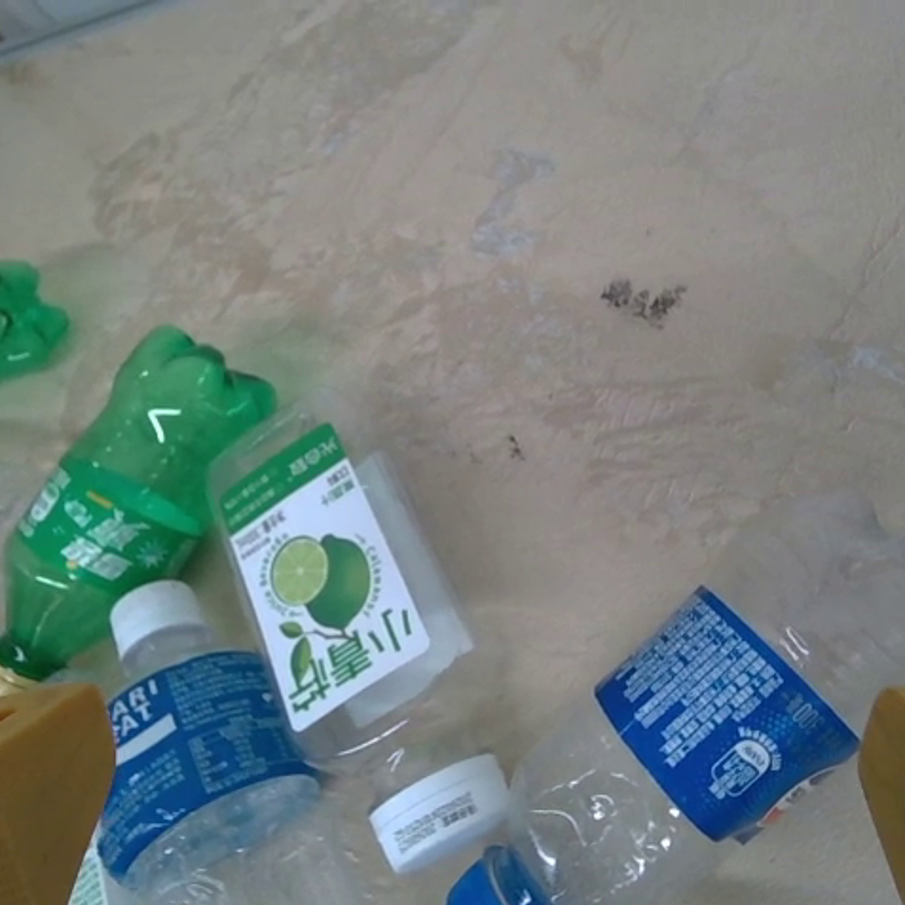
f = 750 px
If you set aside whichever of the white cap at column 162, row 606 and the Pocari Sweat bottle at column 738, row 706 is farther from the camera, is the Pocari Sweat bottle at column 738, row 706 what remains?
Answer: Yes
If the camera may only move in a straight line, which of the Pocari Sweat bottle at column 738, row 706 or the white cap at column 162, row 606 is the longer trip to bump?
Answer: The white cap
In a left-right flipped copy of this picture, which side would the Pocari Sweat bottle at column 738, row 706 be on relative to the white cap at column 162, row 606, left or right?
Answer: Left
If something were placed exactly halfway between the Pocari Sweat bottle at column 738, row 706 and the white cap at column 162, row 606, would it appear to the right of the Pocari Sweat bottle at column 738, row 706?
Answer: No
